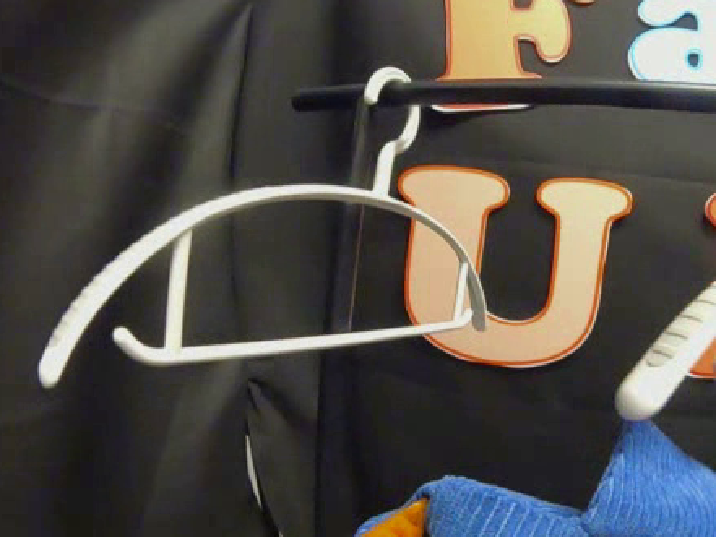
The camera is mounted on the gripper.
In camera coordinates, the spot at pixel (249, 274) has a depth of 0.793 meters.
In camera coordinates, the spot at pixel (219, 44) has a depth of 0.739 meters.
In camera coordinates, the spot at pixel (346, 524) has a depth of 0.825 meters.
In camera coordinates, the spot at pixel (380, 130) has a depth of 0.315 meters.
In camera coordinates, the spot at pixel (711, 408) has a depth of 0.602 meters.
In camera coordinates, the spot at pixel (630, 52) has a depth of 0.618 meters.
